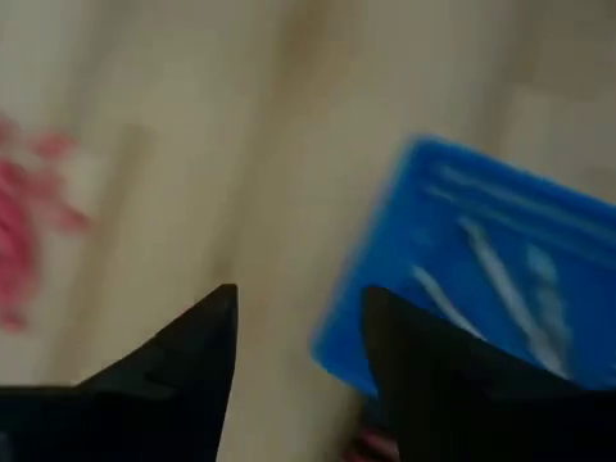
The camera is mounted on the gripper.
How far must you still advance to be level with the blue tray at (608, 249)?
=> 3.2 in
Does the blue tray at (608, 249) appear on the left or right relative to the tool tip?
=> right
